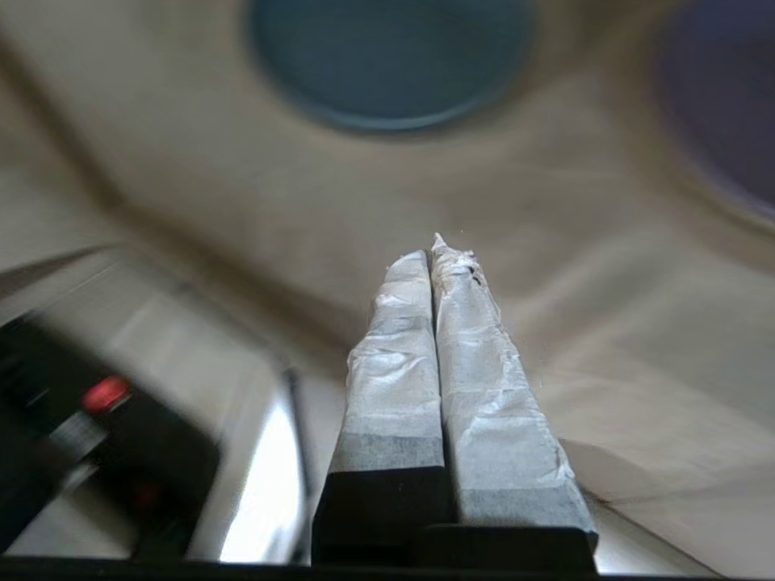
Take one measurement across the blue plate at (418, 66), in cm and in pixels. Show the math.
Physical size ≈ 18.2 cm
Edge pixels: (260, 66), (521, 66)
Apparent size = 521 − 260 = 261 px
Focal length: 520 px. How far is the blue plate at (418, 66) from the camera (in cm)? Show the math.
Distance = focal length × physical size ÷ apparent size = 520 × 18.2 ÷ 261 = 36.3 cm
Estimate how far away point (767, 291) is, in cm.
32.0
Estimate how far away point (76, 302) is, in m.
0.550
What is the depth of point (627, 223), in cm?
33.0
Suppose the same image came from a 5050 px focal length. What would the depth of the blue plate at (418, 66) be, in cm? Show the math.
Distance = focal length × physical size ÷ apparent size = 5050 × 18.2 ÷ 261 = 352.1 cm
